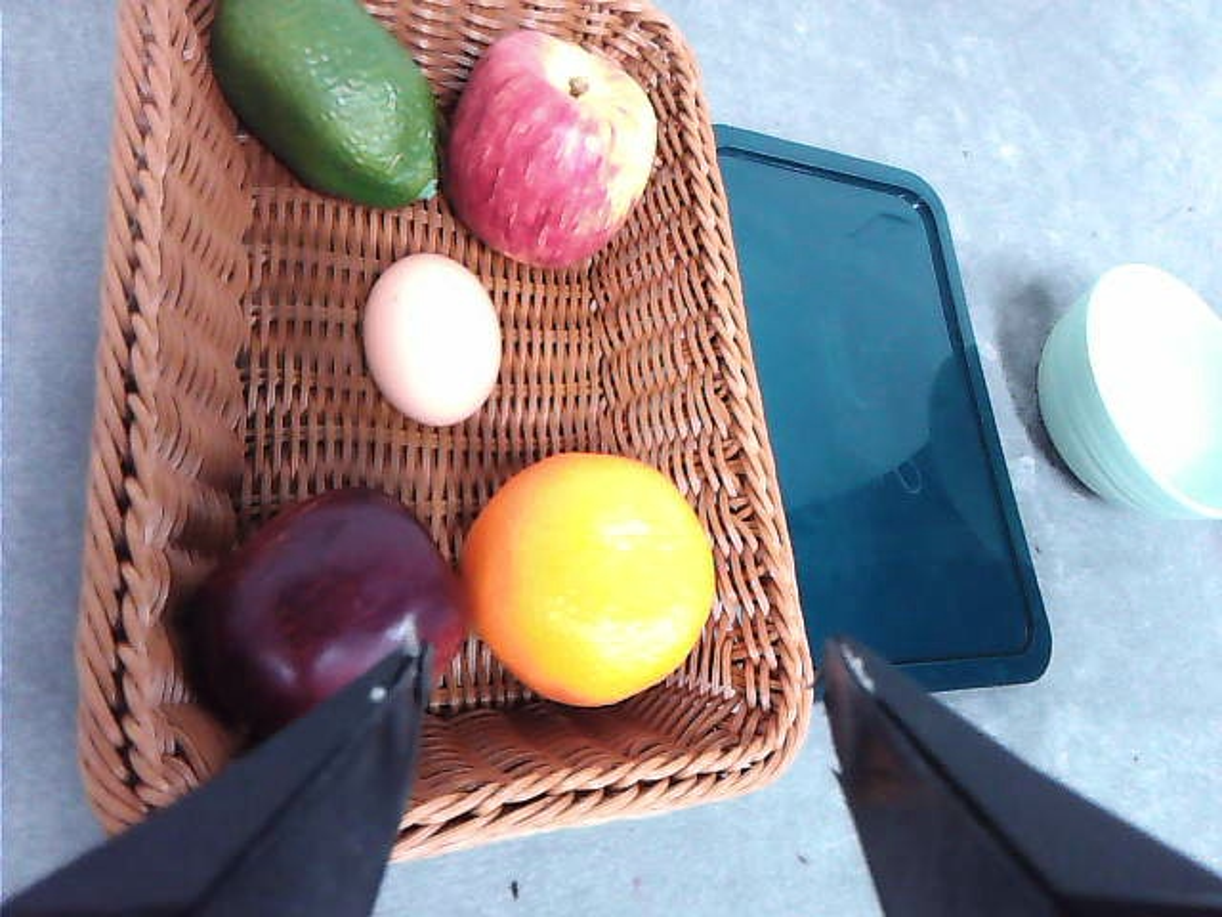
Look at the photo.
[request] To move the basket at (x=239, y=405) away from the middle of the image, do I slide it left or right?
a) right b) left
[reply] b)
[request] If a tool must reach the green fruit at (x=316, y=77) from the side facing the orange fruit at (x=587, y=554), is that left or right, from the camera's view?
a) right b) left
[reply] a)
